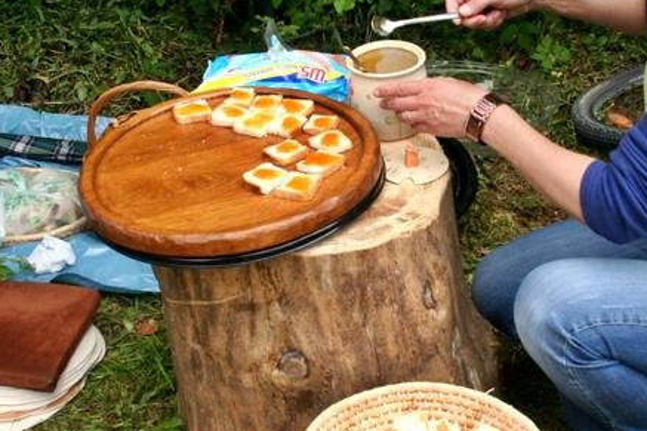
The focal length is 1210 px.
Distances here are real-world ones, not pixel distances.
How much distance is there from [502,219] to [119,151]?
1676 mm

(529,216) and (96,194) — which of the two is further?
(529,216)

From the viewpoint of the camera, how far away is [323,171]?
9.05 ft

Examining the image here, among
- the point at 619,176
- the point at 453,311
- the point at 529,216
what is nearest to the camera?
the point at 619,176

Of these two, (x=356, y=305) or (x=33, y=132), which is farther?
(x=33, y=132)

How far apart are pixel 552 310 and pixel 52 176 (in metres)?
2.14

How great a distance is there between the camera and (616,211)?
95.0 inches

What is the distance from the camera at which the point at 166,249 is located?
8.41 feet

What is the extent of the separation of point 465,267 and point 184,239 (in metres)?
1.60

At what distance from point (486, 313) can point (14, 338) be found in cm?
141

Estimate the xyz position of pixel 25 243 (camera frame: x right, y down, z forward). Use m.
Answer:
(-0.97, 0.09, 3.99)

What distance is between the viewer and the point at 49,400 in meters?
3.53

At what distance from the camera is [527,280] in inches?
108

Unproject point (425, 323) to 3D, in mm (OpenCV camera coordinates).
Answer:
(240, 253, 2824)

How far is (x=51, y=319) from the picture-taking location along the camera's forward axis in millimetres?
3672

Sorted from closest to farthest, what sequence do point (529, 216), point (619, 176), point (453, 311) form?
point (619, 176)
point (453, 311)
point (529, 216)

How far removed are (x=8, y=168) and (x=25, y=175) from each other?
0.33ft

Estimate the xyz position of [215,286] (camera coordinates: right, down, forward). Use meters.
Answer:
(-0.24, 0.16, 2.67)

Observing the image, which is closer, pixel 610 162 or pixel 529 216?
pixel 610 162

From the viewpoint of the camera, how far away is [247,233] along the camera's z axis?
2.53m

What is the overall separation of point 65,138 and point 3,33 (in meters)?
1.01

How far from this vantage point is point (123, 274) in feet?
13.0

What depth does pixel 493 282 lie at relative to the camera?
3.11 m
